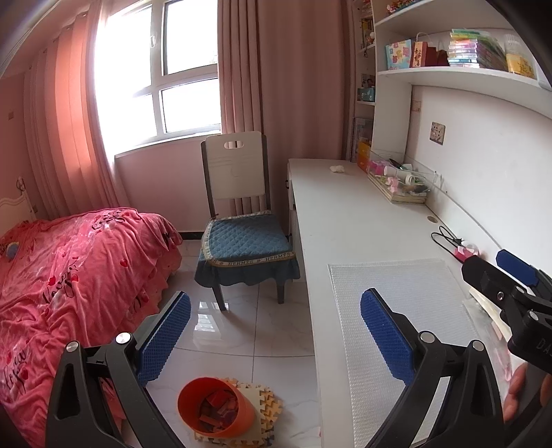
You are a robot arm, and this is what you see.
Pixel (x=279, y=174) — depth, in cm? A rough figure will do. 128 centimetres
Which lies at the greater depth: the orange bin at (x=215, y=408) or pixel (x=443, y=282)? the orange bin at (x=215, y=408)
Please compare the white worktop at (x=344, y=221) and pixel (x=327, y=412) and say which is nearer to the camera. pixel (x=327, y=412)
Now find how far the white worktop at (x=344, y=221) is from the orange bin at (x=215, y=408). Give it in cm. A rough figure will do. 81 centimetres
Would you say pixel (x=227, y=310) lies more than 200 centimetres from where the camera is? nope
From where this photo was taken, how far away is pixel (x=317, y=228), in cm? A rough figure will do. 59 centimetres
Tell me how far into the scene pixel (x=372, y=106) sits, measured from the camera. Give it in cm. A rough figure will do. 94 centimetres
